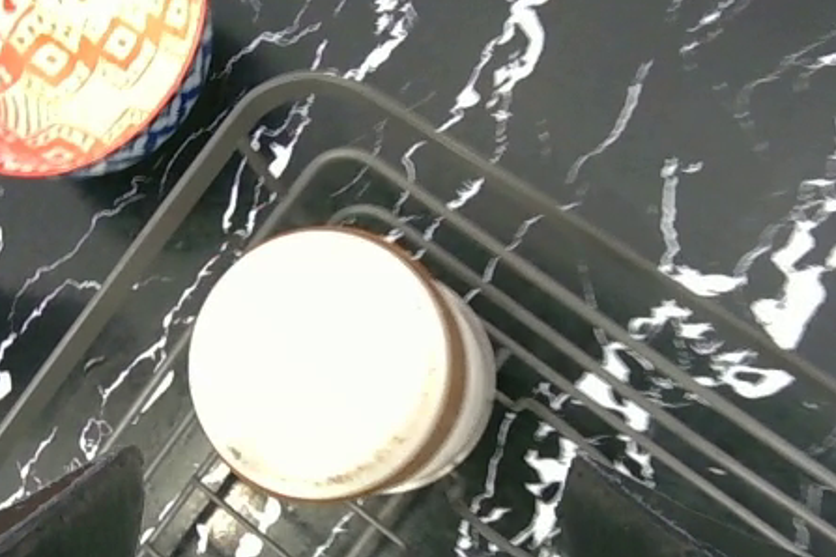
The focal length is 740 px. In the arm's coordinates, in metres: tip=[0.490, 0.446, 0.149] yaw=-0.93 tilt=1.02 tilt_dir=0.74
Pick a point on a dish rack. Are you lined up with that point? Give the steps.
Dish rack: pixel (618, 361)
Spot straight below the gripper: (363, 466)
Offset right in the image ≈ 0.077 m
Offset up in the image ≈ 0.038 m
Image right, in the arm's axes = (cos(yaw), sin(yaw)) = (cos(-0.93), sin(-0.93)) = (0.598, -0.802)
Image up, in the arm's axes = (-sin(yaw), cos(yaw)) = (0.802, 0.598)
Move = offset right × image right + offset up × image up = 0.077 × (0.598, -0.802) + 0.038 × (0.802, 0.598) = (0.077, -0.039) m
New position = tip + move = (0.490, 0.446) + (0.077, -0.039) = (0.567, 0.407) m
Distance to move = √(0.077² + (-0.039)²) = 0.086 m
Lined up (within 0.02 m)? 0.086 ≥ 0.02, so no
